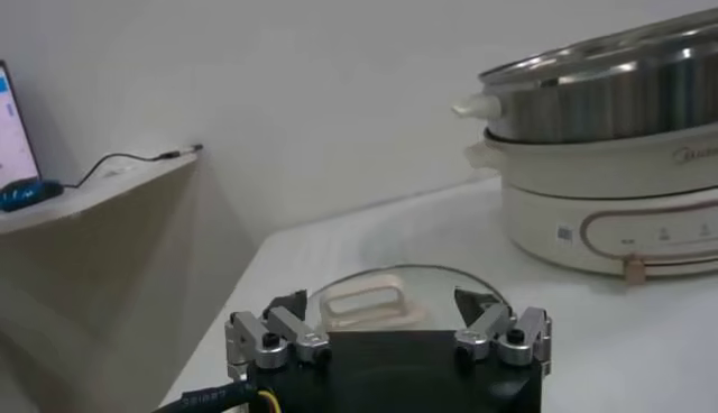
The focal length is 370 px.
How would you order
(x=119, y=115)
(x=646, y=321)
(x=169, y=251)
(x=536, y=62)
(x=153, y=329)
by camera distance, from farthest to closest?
(x=153, y=329), (x=169, y=251), (x=119, y=115), (x=536, y=62), (x=646, y=321)

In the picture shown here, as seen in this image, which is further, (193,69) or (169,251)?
(169,251)

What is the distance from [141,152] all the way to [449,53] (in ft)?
2.155

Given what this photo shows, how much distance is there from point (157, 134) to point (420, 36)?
0.561m

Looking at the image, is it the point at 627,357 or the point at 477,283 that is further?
the point at 477,283

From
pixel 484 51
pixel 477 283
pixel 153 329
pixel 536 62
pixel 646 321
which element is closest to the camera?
pixel 646 321

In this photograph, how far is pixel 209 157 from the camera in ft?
2.518

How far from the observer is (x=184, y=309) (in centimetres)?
88.4

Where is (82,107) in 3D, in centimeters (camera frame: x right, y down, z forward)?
(-57.7, -21.1, 75.0)

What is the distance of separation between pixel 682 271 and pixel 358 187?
542 millimetres

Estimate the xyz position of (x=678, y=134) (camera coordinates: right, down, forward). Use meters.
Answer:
(0.252, -0.061, 0.292)

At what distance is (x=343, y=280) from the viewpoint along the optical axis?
51.7 cm

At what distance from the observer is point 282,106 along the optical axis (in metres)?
0.728

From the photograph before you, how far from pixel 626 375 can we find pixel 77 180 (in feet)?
3.268

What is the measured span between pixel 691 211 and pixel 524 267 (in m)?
0.163

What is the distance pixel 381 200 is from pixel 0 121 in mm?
761

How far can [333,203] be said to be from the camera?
30.88 inches

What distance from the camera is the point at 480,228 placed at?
0.554m

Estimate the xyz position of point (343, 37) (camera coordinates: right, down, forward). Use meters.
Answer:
(-0.035, -0.320, 0.684)

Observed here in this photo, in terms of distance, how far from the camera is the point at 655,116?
296mm

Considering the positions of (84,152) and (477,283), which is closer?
(477,283)

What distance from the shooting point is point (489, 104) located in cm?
40.7

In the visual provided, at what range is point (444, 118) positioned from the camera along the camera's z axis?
722 mm
